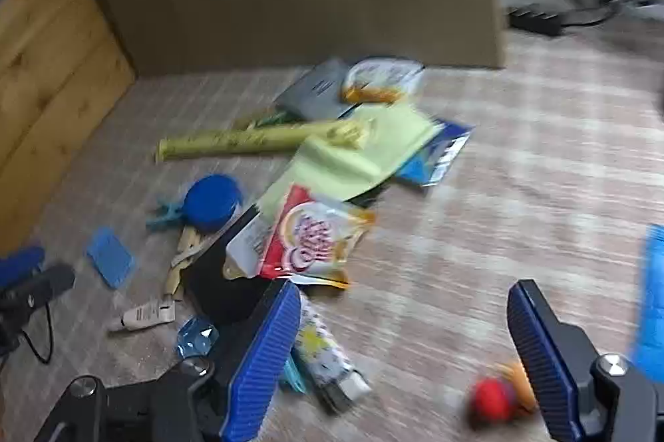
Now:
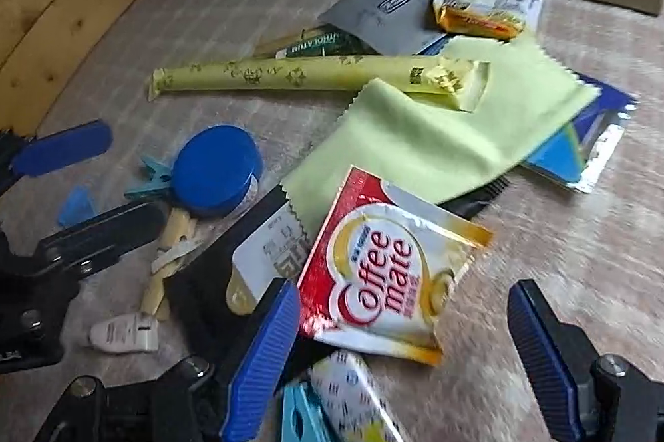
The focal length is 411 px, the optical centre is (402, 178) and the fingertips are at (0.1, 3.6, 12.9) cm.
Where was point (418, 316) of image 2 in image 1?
[333, 262]
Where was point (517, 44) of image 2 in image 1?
[397, 105]
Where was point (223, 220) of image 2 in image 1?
[218, 230]
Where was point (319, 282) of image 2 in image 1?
[276, 248]
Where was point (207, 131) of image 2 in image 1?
[203, 179]
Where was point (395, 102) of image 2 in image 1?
[321, 149]
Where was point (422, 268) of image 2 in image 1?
[335, 236]
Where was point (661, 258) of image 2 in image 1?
[484, 219]
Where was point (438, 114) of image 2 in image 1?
[346, 153]
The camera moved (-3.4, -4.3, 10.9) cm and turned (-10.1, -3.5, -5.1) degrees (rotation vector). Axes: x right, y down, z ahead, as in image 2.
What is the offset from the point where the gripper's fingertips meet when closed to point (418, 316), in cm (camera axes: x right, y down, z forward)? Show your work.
Same point in image 1: (333, 262)
Lens distortion: small
With the camera's turn undone = (333, 262) rotated by (10.1, 3.5, 5.1) degrees = (356, 183)
Disparity in y = 183 - 316 = -133 px
Pixels from centre = 183 - 178 = 5 px
Depth = (focal length · move down - pixels from centre · move ahead) / disparity = (411 · (-4.3) - 5 · 10.9) / (-133) = (-1767.3 - 54.5) / (-133) = -1821.8 / (-133) = 13.7 cm
Right of the camera ≈ 0.6 cm
Down from the camera ≈ 4.8 cm
From the fingertips = (right, down, depth) - fingertips = (0.6, 4.8, 13.7) - (0.1, 3.6, 12.9) = (0.5, 1.2, 0.8) cm
Is that point where the fingertips would close? maybe
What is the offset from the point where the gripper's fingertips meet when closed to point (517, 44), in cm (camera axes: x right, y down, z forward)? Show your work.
Same point in image 1: (397, 105)
Lens distortion: too large to triangulate
Depth by eye ≈ 18.6 cm
Right of the camera ≈ 5.6 cm
Down from the camera ≈ -6.5 cm
From the fingertips = (right, down, depth) - fingertips = (5.6, -6.5, 18.6) - (0.1, 3.6, 12.9) = (5.5, -10.1, 5.7) cm
Is that point where the fingertips would close? no
